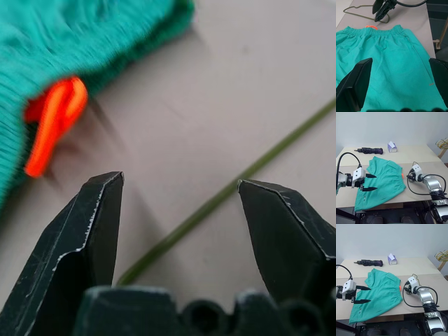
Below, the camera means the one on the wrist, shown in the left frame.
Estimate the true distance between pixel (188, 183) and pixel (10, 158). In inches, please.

3.2 inches

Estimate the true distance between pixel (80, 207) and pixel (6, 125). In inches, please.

2.8 inches

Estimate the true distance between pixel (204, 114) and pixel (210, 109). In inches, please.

0.2 inches

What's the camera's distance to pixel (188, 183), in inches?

5.4 inches

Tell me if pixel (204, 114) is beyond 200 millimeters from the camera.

nope

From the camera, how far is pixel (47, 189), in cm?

12.6 centimeters

